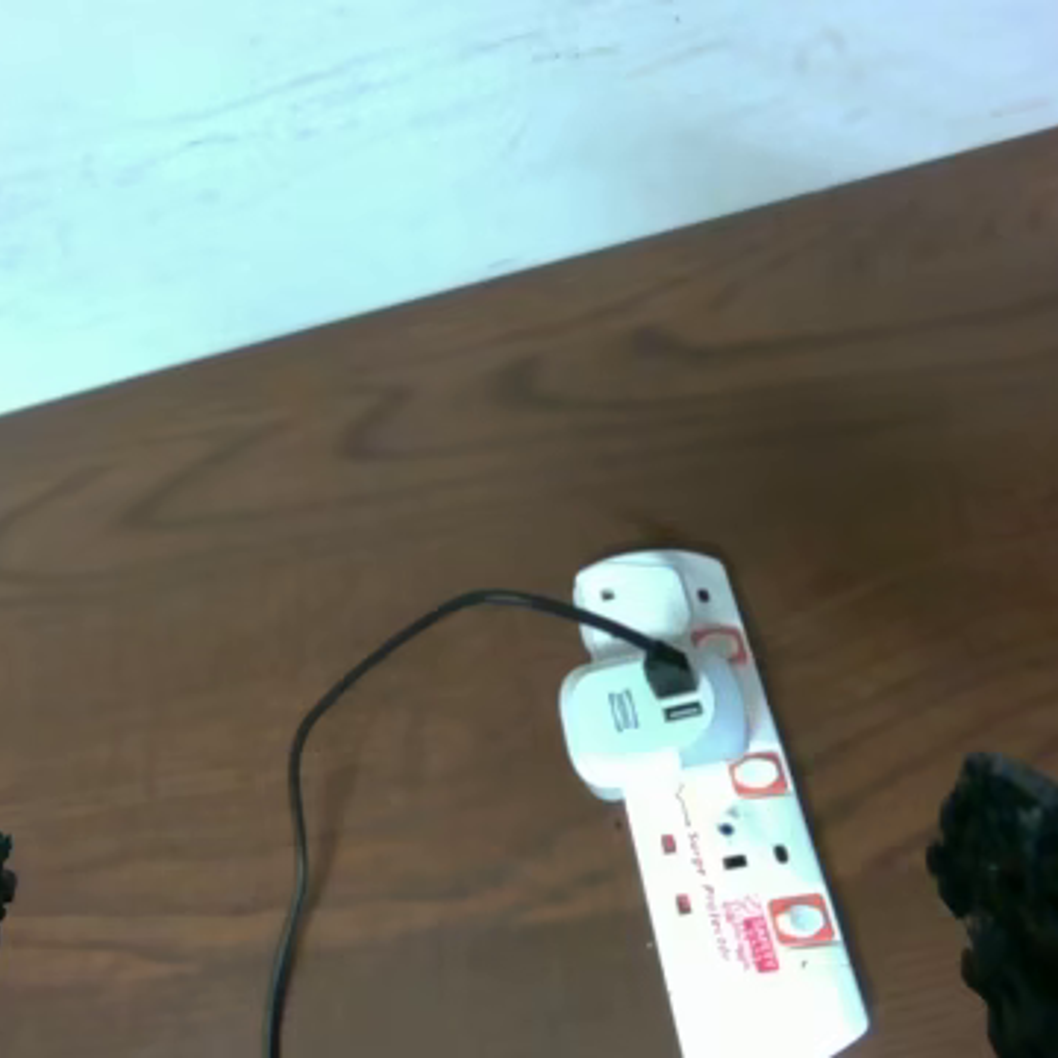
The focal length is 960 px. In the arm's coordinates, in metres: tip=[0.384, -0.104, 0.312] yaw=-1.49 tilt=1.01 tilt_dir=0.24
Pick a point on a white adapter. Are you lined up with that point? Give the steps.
White adapter: pixel (677, 753)
Going straight down, the gripper lands: below the image
Error right in the image ≈ 0.027 m
Error up in the image ≈ 0.095 m
Image right, in the arm's axes = (cos(yaw), sin(yaw)) = (cos(-1.49), sin(-1.49)) = (0.081, -0.997)
Image up, in the arm's axes = (-sin(yaw), cos(yaw)) = (0.997, 0.081)
Move = error right * image right + error up * image up = 0.027 * (0.081, -0.997) + 0.095 * (0.997, 0.081) = (0.097, -0.019) m
Target = tip + move = (0.384, -0.104) + (0.097, -0.019) = (0.481, -0.123) m
Distance to move = sqrt(0.097^2 + (-0.019)^2) = 0.099 m
Lined up (within 0.02 m)? 0.099 >= 0.02, so no
